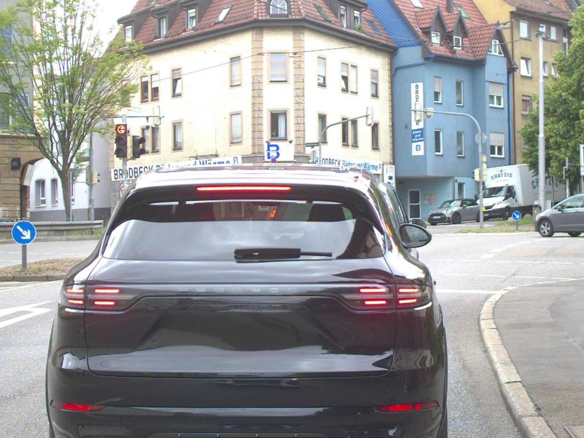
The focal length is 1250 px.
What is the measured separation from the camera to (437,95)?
255 ft

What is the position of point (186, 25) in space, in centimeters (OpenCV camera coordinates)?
(-641, -1170, 7579)

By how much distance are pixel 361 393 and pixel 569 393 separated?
3.60 metres

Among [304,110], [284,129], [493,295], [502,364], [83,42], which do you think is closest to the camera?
[502,364]

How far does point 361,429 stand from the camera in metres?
5.58

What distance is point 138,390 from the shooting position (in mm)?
5671

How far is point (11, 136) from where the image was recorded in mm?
56844

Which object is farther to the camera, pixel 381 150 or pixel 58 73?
pixel 381 150

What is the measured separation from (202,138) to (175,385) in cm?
6849

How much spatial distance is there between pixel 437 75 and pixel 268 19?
14.1m

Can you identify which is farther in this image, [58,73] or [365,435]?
[58,73]

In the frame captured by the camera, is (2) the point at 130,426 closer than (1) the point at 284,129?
Yes

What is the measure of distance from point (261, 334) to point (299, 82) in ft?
210

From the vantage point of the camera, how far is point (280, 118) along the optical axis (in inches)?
2714

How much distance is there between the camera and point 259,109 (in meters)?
69.4

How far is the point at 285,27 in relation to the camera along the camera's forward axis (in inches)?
2717

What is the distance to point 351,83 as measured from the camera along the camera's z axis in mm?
72963

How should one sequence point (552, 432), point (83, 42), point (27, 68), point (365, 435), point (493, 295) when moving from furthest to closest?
point (27, 68) > point (83, 42) > point (493, 295) > point (552, 432) > point (365, 435)

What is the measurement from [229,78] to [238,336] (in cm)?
6663

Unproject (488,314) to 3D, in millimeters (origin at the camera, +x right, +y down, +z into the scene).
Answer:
(2360, 1138, 15066)

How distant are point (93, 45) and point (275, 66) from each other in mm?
19688

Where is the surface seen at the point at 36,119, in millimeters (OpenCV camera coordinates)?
(-10857, -4179, 53023)

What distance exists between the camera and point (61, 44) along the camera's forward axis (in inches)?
1955
